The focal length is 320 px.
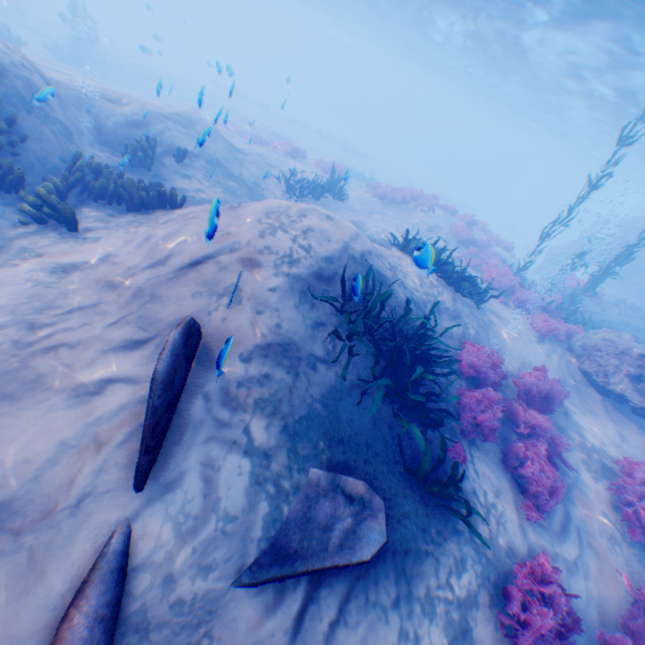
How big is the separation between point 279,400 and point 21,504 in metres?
2.59

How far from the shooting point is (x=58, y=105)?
8.16 m

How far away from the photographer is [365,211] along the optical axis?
17266 mm

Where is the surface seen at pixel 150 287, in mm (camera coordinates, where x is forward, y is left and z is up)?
(4836, 2577, 521)

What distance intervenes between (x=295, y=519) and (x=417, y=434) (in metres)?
2.09

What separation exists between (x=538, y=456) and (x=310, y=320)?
5133 mm

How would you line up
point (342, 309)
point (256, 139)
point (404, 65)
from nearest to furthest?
point (342, 309), point (256, 139), point (404, 65)

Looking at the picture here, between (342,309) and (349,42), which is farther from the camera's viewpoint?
(349,42)

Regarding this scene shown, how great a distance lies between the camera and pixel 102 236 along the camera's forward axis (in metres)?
6.15

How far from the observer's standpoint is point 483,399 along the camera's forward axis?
6.34 m

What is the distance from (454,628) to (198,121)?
1516cm

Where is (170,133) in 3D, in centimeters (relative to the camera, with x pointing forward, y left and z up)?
(1068, 502, 626)

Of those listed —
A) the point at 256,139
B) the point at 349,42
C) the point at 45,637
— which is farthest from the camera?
the point at 349,42

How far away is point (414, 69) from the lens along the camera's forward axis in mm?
50750

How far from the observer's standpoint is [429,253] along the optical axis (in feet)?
13.1

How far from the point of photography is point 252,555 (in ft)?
10.7

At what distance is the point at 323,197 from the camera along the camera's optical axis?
14.6m

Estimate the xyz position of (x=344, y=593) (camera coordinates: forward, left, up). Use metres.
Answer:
(3.46, -0.23, -2.91)

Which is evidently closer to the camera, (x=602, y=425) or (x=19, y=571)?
(x=19, y=571)

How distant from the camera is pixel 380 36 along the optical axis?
4191cm

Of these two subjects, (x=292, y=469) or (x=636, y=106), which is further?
(x=636, y=106)

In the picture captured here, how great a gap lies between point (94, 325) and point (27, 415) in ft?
4.36

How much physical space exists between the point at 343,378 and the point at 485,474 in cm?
315
